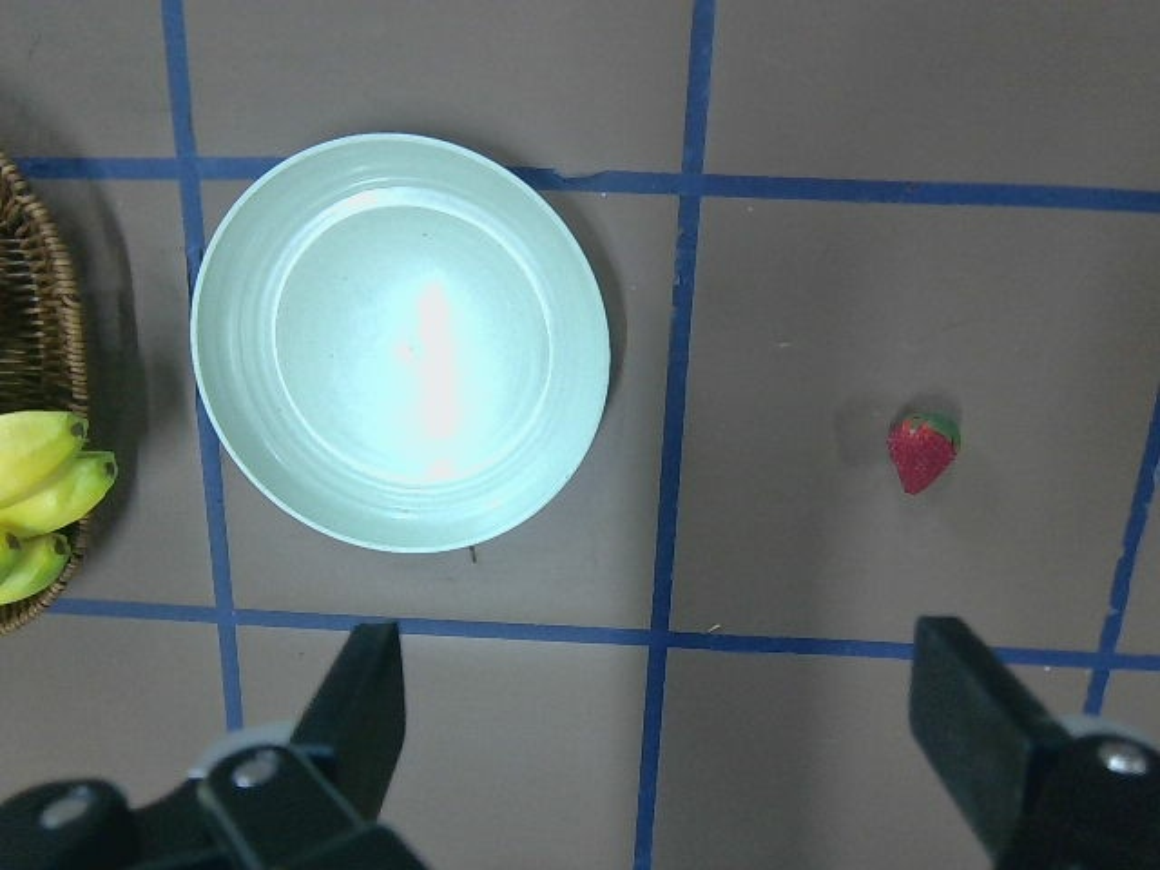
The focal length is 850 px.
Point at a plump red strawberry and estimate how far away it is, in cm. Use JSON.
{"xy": [925, 443], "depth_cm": 39.7}
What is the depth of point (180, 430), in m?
0.439
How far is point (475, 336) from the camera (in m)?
0.414
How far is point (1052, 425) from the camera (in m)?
0.420
